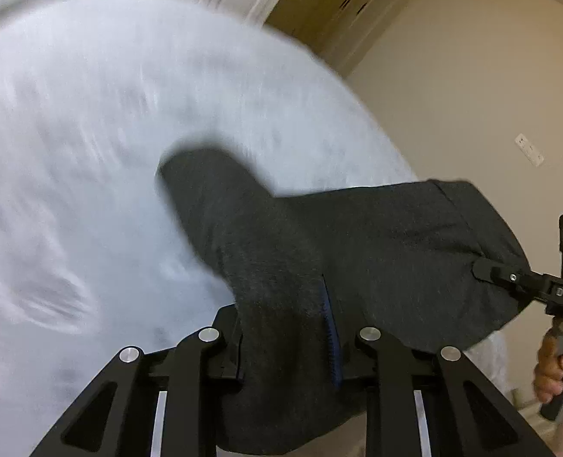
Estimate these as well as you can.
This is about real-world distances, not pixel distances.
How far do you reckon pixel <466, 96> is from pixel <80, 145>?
Roughly 7.2 feet
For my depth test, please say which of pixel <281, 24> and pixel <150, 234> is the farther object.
Pixel <281, 24>
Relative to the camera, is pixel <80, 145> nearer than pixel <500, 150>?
Yes
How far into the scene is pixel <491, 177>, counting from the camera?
Roughly 4.3 feet
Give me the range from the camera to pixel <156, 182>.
Roughly 0.7 feet
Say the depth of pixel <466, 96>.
Roughly 4.7 feet
